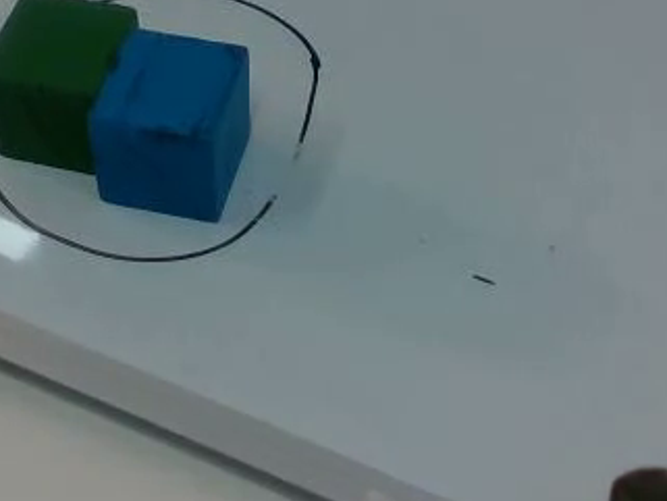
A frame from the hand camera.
> What's the spatial distance between the surface at column 358, row 389 and the surface at column 327, row 57?
[A] 17 centimeters
[B] 35 centimeters
[C] 8 centimeters
A
> Distance of the surface at column 100, row 441 relative to the surface at column 79, row 163?
[A] 8 centimeters
[B] 12 centimeters
B
> Estimate the distance between the camera and the surface at column 327, row 57.
[A] 55 centimeters
[B] 32 centimeters
[C] 92 centimeters
[D] 155 centimeters
A
> Measure the straight-line distance from the surface at column 63, row 244 to the surface at column 125, row 443.
[A] 9 centimeters
[B] 15 centimeters
A
